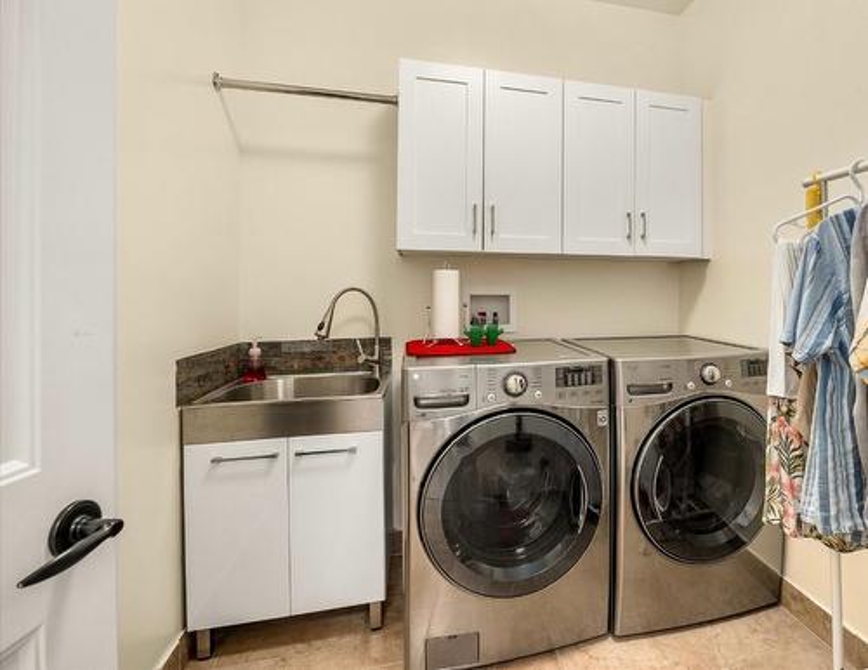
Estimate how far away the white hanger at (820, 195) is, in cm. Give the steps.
Edge pixels: (773, 227), (867, 174)
Actual size ≈ 26.5 cm
Size in the image = sqrt((867 - 773)^2 + (227 - 174)^2) = 108 px
Focal length ≈ 390 px
Depth = focal length * actual size / size in the image = 390 * 26.5 / 108 = 95.7 cm
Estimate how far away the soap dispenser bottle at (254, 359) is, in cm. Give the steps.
Edge pixels: (252, 342), (258, 381)
Actual size ≈ 18.4 cm
Size in the image = sqrt((258 - 252)^2 + (381 - 342)^2) = 39 px
Depth = focal length * actual size / size in the image = 390 * 18.4 / 39 = 184.0 cm
